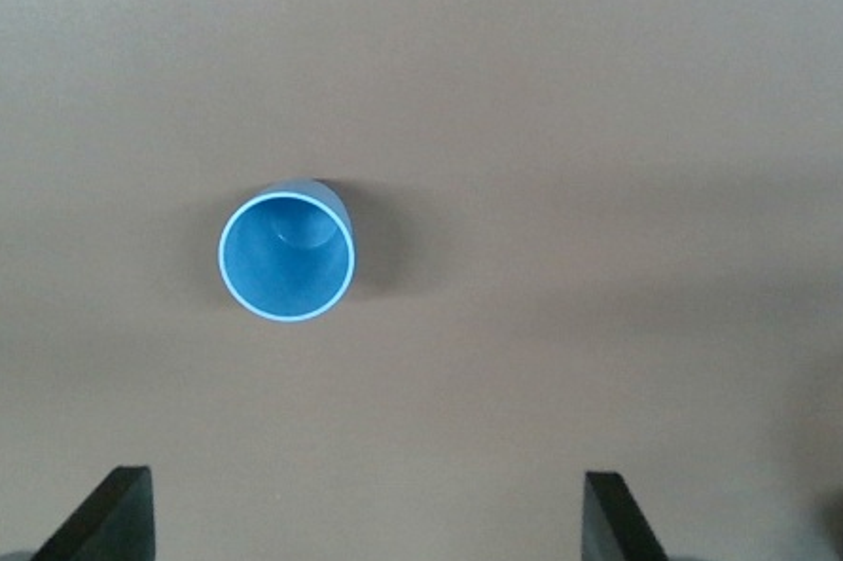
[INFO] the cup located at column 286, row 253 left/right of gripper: Left.
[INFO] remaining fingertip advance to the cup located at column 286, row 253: 365 mm.
